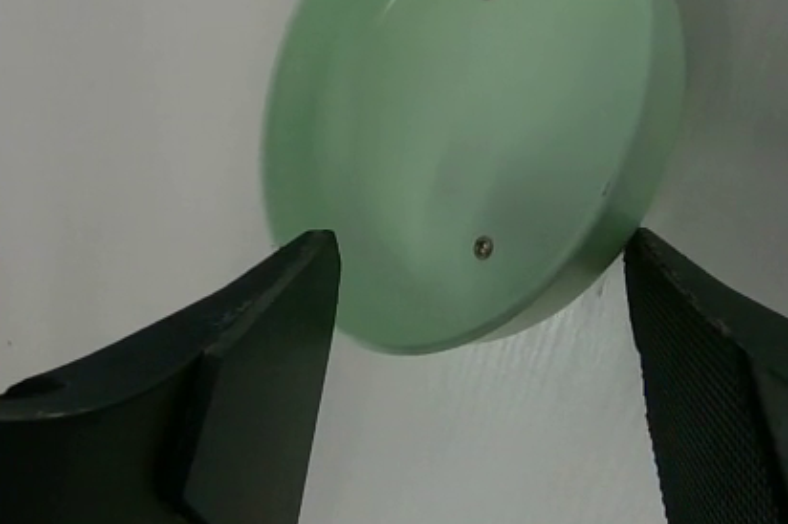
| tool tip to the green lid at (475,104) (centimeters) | 4.9 |
